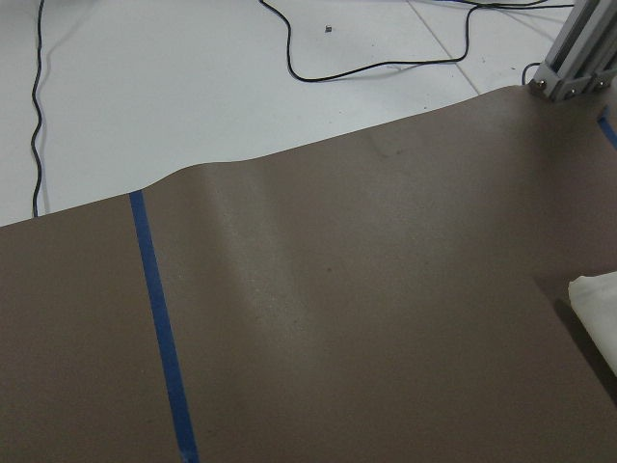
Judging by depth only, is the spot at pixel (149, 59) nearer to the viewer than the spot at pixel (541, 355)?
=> No
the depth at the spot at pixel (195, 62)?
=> Depth: 59 centimeters.
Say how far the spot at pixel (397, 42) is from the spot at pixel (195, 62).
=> Just about 27 centimeters.
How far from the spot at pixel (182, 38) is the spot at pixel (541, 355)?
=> Somewhere around 57 centimeters.
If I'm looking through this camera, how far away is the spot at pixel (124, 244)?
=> Close to 33 centimeters.
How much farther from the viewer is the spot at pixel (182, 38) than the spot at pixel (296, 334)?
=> Roughly 31 centimeters.
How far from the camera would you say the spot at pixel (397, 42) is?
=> 61 centimeters, roughly.
